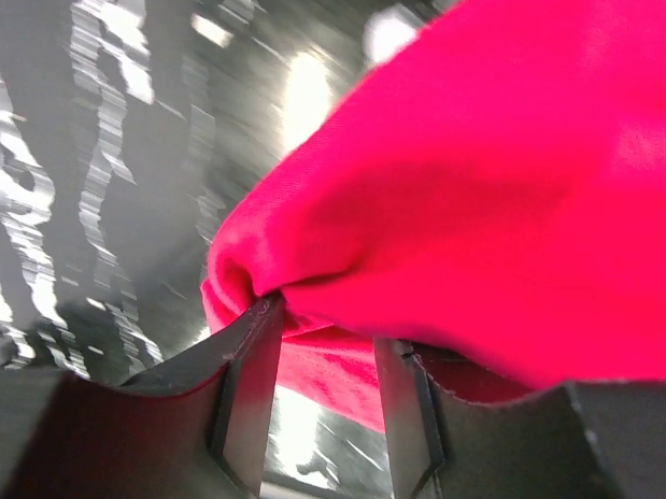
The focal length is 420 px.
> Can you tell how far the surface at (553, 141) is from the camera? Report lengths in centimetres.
Approximately 9.7 cm.
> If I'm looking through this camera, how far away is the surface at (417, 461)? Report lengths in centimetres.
Approximately 8.0 cm.
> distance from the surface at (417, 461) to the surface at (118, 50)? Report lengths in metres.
Approximately 0.149 m.
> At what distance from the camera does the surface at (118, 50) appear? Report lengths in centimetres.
Approximately 13.7 cm.
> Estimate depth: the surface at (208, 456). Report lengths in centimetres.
Approximately 6.8 cm.
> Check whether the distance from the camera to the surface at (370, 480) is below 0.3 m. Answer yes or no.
Yes.
